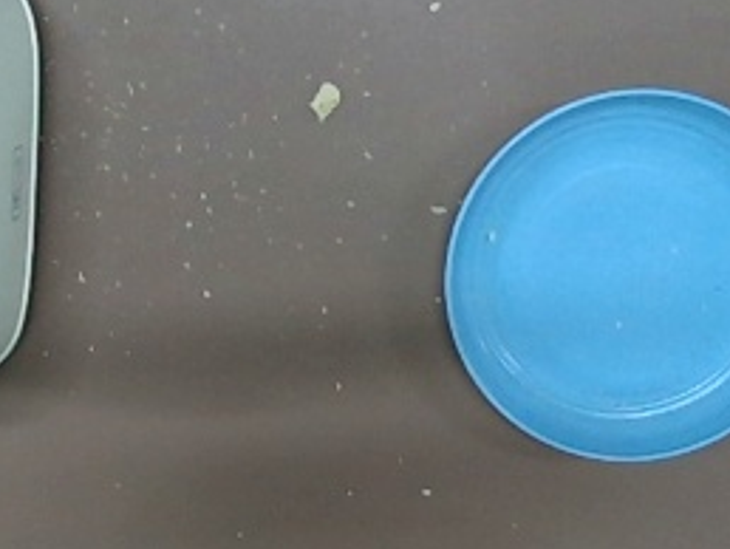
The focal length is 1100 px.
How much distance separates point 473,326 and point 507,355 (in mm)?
27

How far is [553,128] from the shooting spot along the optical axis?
0.575 metres

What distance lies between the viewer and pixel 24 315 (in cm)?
59.3

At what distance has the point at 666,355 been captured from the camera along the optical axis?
603 mm

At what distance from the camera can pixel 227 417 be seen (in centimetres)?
61.9

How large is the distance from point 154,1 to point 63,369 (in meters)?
0.210

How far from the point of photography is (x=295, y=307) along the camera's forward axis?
1.991 ft

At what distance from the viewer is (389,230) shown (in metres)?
0.598

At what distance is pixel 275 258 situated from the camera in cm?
60.2

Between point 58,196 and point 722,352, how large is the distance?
0.373 m

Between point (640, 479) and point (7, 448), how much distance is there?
14.21 inches

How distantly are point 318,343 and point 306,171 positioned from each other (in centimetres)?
9.6

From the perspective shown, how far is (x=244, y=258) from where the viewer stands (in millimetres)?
602

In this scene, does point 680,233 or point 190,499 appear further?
point 190,499

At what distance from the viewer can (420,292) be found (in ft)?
1.983

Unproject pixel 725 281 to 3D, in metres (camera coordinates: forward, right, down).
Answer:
(0.594, 0.194, 0.004)

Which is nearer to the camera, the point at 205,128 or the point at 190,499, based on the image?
the point at 205,128

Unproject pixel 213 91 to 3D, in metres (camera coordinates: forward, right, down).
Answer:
(0.584, -0.081, -0.098)

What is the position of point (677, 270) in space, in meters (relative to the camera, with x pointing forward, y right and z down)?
(0.594, 0.168, -0.002)

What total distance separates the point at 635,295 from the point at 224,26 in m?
0.263
